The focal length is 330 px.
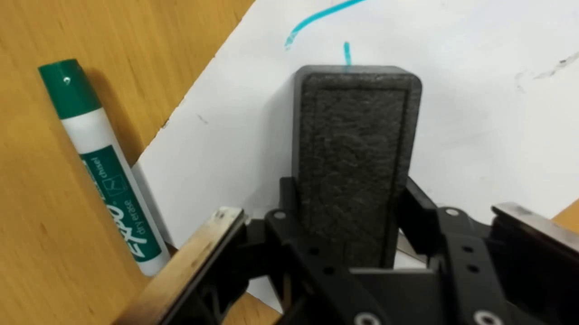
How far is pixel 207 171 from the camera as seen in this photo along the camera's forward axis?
179 mm

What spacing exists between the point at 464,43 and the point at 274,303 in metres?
0.183

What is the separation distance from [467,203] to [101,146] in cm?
19.5

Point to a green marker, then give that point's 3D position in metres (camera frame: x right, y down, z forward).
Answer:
(113, 181), at (-0.086, 0.009, 0.162)

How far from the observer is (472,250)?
0.313 feet

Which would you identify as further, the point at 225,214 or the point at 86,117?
the point at 86,117

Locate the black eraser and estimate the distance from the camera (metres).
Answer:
(354, 154), 0.145 metres

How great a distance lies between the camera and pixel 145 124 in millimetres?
171

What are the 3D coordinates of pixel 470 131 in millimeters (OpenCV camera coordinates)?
(94, -17, 173)

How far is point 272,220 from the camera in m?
0.120

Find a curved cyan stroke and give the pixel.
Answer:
[327, 11]

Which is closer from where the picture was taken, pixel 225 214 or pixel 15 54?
pixel 225 214

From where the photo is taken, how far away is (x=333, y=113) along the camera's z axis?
13.9 centimetres

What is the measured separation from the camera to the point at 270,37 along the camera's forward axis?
0.155 m

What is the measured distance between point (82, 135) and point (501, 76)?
0.200 m

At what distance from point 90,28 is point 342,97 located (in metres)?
0.120

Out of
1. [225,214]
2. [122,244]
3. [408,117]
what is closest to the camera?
[225,214]

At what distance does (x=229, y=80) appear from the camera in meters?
0.162

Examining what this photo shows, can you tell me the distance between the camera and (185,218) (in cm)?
19.0

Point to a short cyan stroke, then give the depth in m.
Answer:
[347, 53], 0.158 m

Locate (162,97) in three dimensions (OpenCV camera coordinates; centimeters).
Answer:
(-6.4, -3.3, 16.6)
